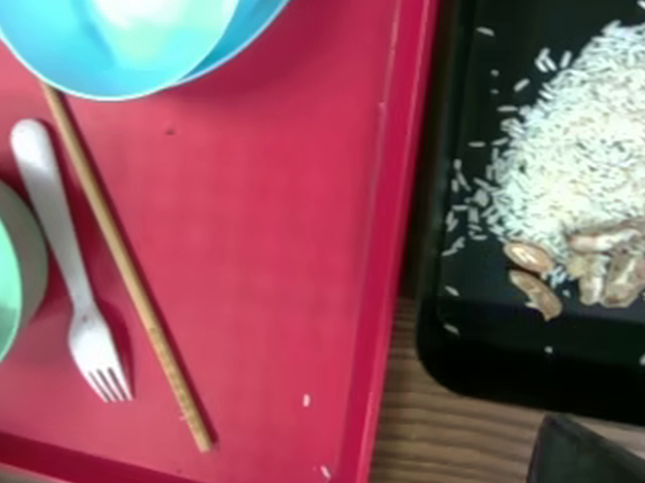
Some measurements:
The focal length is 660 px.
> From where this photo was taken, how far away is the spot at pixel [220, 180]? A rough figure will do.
313 millimeters.
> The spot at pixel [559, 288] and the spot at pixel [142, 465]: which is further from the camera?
The spot at pixel [142, 465].
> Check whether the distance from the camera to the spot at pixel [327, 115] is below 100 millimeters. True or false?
False.
